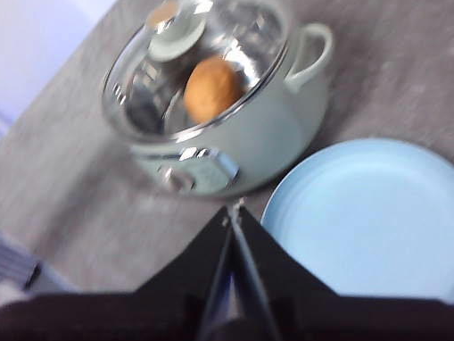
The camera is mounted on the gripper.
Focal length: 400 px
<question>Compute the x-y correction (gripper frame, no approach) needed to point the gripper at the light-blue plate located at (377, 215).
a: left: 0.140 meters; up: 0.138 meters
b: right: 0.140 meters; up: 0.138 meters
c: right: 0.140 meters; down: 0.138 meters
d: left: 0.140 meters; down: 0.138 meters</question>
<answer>c</answer>
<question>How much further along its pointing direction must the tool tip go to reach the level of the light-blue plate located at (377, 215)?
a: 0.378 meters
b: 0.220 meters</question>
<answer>b</answer>
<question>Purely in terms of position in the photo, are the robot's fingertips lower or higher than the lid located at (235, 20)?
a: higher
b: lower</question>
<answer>b</answer>
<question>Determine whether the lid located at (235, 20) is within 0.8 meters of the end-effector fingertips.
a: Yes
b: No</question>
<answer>a</answer>
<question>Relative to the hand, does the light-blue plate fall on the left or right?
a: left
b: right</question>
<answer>b</answer>
